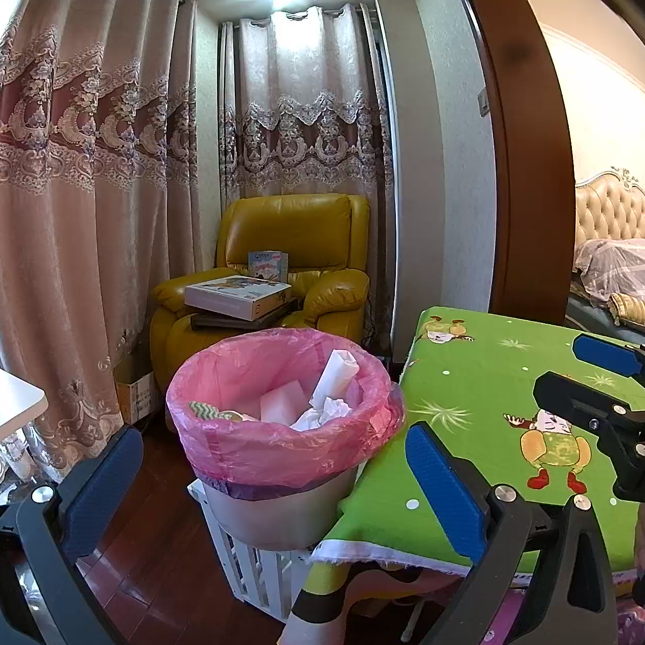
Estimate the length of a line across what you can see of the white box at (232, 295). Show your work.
Actual size ≈ 38.9 cm
Opposite edges: (185, 287), (282, 305)
Apparent size = √((282 - 185)² + (305 - 287)²) = 99 px
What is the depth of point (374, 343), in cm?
196.4
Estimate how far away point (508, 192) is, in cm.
62.3
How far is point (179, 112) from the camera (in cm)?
127.9
